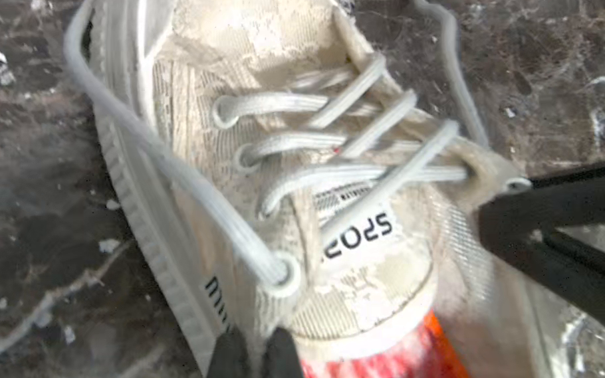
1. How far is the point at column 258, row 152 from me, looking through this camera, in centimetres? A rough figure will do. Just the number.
12
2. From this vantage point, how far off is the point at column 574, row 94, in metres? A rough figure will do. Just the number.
0.35
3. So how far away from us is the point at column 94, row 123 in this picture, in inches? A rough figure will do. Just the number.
6
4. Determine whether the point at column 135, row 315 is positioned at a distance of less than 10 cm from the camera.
no
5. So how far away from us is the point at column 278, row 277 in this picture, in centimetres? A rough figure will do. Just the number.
10
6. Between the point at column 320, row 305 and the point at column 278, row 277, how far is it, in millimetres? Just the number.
29
